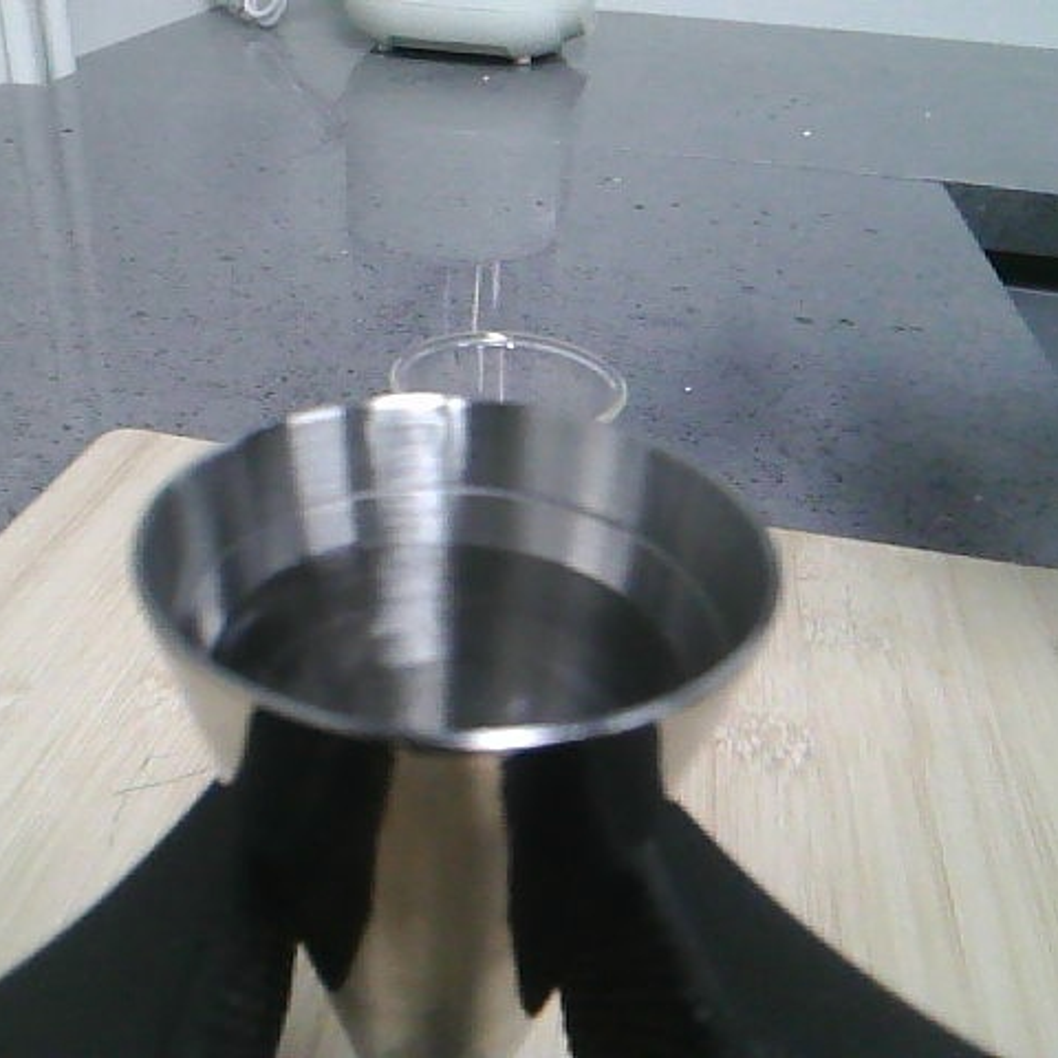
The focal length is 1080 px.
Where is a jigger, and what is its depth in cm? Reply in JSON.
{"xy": [452, 622], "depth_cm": 10.7}
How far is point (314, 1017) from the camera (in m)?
0.173
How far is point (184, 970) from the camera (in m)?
0.069
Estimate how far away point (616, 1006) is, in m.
0.088
